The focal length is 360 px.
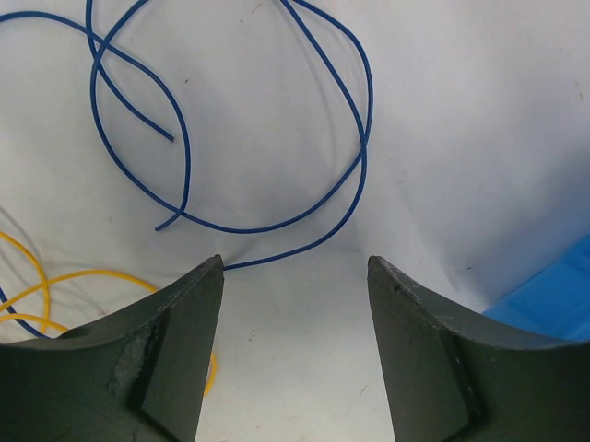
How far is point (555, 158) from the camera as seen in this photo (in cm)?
15.6

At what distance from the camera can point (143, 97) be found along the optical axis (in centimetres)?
13.9

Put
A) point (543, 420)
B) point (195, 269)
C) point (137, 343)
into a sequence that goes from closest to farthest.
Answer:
point (543, 420) → point (137, 343) → point (195, 269)

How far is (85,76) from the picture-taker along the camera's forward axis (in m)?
0.136

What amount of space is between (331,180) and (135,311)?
91mm

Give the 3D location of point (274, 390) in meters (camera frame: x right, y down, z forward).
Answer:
(-0.011, 0.080, 0.171)

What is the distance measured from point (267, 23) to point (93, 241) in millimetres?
113

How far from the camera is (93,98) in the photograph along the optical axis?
0.137m

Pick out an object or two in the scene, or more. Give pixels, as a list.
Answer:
- blue cable [278,226]
- yellow cable [55,281]

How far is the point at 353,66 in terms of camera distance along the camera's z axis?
0.142m

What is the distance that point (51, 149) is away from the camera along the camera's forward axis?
140mm

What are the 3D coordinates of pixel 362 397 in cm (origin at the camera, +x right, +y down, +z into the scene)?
(3.2, 8.5, 17.5)

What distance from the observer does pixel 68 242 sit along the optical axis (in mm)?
149

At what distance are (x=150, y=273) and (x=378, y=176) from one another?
10.6 centimetres

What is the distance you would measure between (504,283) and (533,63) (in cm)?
9.6

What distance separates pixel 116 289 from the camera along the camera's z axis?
6.08 inches

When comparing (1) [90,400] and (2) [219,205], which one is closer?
(1) [90,400]

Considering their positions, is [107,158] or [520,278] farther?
[520,278]
